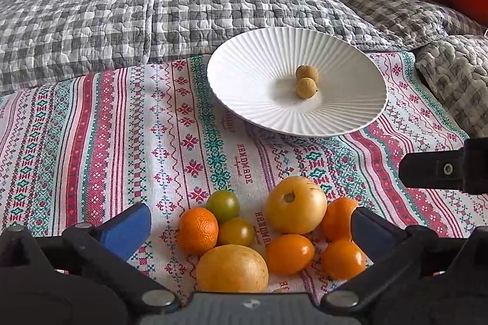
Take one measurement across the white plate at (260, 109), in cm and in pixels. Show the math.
True size ≈ 20.9 cm
Edges: (207, 72), (388, 91)
Size in the image = sqrt((388 - 207)^2 + (91 - 72)^2) = 182 px
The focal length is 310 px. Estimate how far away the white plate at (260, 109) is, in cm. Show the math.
Distance from the camera = focal length * true size / size in the image = 310 * 20.9 / 182 = 35.6 cm
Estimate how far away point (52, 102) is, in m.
0.343
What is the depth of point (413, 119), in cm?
36.3
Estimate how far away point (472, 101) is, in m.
0.360
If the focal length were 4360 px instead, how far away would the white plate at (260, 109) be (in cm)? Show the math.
Distance from the camera = focal length * true size / size in the image = 4360 * 20.9 / 182 = 500.7 cm
